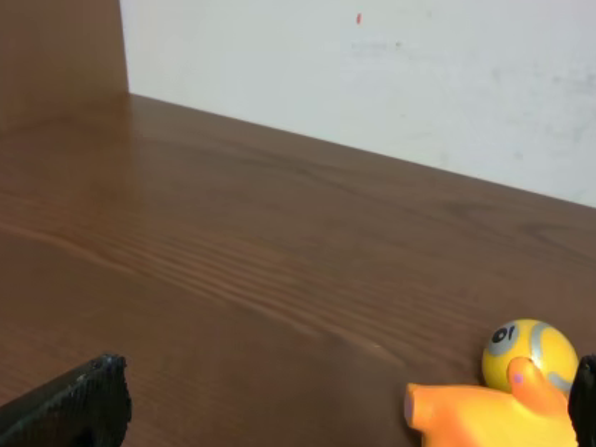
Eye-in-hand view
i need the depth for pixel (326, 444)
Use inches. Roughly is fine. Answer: About 11 in.
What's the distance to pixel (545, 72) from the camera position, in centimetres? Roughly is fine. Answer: Looks like 49 cm.
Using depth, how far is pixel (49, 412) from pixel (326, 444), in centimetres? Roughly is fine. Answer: Estimated: 22 cm.
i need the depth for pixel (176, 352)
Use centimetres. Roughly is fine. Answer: I'd say 32 cm.
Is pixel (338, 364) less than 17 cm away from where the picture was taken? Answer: no
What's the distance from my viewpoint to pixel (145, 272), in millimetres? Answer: Maybe 388 mm.
